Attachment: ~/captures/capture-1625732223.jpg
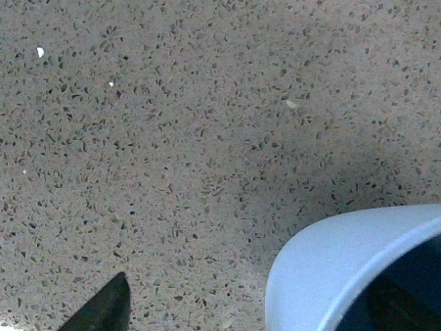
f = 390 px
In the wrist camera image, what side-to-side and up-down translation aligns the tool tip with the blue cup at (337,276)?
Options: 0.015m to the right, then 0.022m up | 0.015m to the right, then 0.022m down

0.015m to the right, then 0.022m up

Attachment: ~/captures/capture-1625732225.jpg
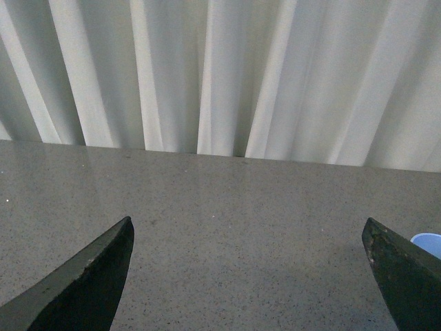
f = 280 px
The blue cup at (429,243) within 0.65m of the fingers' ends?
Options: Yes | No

Yes

